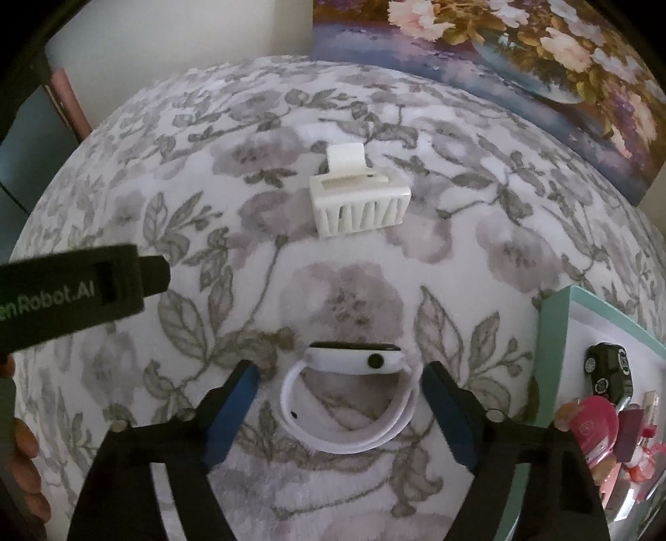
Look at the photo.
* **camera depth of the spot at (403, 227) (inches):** 5.8
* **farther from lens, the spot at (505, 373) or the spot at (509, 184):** spot at (509, 184)
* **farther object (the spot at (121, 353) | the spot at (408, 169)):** spot at (408, 169)
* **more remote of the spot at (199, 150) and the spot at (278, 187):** spot at (199, 150)
